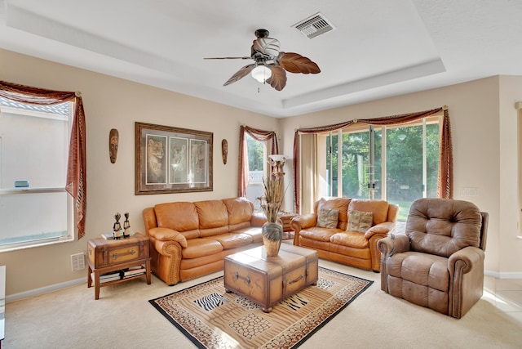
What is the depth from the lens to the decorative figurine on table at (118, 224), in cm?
323.6
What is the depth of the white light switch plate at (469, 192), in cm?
380.7
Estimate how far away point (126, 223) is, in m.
3.326
